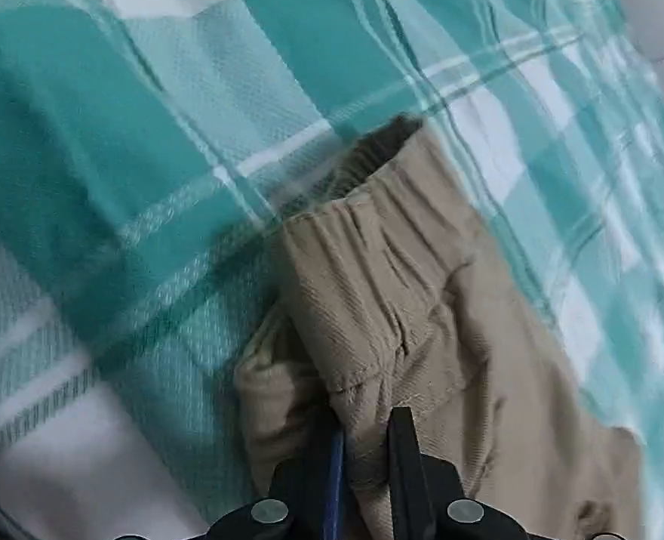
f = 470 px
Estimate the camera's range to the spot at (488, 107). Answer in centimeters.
31.7 cm

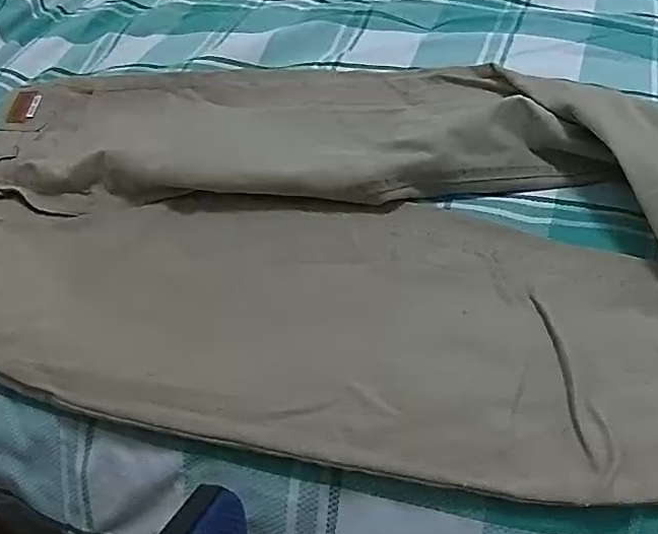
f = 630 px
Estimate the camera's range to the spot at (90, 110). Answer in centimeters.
65.0 cm

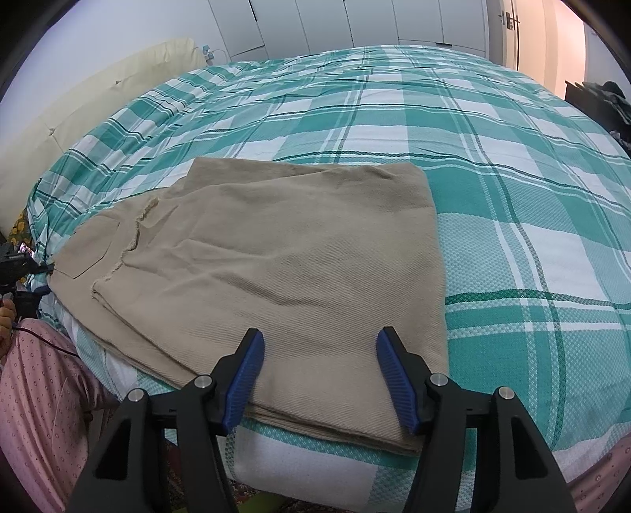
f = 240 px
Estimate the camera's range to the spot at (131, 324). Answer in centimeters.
14.4 cm

